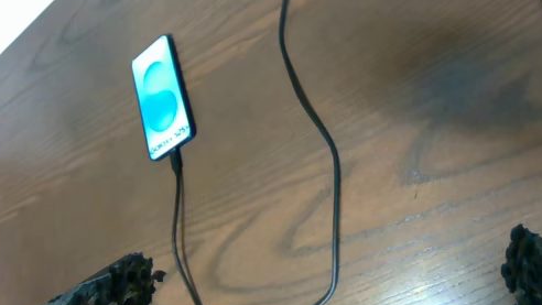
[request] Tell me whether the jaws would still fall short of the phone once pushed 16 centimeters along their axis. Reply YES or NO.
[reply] YES
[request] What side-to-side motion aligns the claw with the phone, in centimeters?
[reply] left: 19.5
